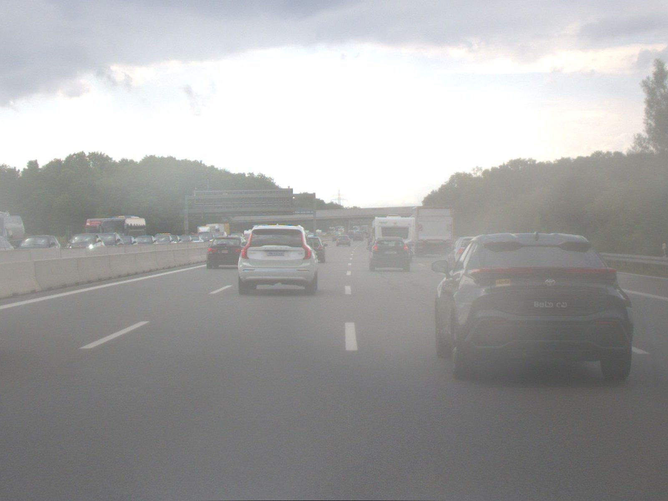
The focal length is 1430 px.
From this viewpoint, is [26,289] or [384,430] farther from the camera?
[26,289]

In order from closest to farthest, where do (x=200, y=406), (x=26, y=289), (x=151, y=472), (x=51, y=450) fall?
(x=151, y=472), (x=51, y=450), (x=200, y=406), (x=26, y=289)

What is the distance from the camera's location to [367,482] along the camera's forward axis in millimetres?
8842

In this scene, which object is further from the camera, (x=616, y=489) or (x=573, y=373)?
(x=573, y=373)

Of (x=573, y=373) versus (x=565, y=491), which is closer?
(x=565, y=491)

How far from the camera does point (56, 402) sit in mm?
12884

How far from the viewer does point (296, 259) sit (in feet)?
111

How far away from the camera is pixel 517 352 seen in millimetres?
13113

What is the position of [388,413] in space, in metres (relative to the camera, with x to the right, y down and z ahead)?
(0.48, 1.42, 12.55)

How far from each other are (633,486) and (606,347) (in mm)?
4209

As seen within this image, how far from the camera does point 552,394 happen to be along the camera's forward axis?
13.1 metres

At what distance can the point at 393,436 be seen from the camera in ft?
35.9

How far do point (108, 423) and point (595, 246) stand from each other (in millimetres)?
4680

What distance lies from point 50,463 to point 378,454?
230cm

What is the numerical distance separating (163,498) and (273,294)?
84.0ft

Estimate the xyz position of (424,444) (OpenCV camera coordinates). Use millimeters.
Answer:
(670, 1423, 10588)

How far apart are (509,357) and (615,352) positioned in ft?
3.19

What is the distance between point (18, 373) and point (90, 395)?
2.40m

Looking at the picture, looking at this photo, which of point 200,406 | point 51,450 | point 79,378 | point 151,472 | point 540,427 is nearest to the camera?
point 151,472

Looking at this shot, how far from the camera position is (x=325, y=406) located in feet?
41.7

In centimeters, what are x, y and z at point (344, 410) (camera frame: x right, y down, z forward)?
(9, 140, 1260)

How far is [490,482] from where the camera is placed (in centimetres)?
896

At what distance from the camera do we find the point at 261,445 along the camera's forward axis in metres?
10.6
